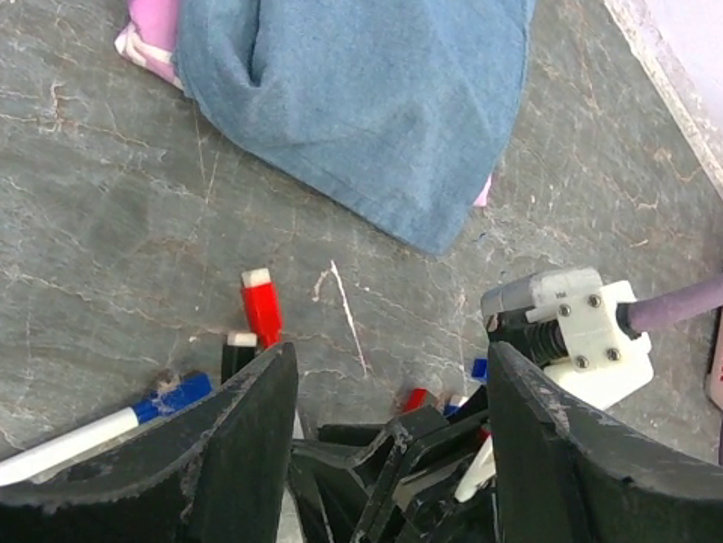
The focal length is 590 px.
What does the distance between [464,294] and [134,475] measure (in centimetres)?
32.3

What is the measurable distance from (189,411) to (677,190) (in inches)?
23.55

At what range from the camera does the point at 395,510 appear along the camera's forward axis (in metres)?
0.20

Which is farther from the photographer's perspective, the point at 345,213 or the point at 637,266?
the point at 637,266

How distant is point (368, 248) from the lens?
33.9cm

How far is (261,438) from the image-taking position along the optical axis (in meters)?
0.11

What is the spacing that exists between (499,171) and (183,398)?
0.871ft

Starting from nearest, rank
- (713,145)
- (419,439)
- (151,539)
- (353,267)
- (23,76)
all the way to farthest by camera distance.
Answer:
(151,539) < (419,439) < (23,76) < (353,267) < (713,145)

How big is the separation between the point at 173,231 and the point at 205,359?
0.06 meters

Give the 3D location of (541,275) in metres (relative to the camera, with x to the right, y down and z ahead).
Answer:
(0.052, 0.001, 0.168)

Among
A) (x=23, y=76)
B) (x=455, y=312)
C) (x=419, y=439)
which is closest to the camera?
(x=419, y=439)

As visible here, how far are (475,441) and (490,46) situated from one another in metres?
0.24

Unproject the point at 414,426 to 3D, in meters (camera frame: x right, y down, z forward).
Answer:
(0.018, 0.051, 0.194)

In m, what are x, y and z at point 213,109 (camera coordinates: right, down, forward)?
(-0.062, -0.068, 0.253)

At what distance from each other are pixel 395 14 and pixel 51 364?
222 mm

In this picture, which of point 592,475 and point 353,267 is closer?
point 592,475

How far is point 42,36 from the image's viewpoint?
249 mm

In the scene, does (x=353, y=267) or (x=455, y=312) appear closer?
(x=353, y=267)

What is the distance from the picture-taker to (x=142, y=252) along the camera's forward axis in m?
0.27

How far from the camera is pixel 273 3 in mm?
249

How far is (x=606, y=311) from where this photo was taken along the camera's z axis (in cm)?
14.6

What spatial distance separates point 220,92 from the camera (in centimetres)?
24.5

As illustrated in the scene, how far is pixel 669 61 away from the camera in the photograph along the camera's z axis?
0.54 metres
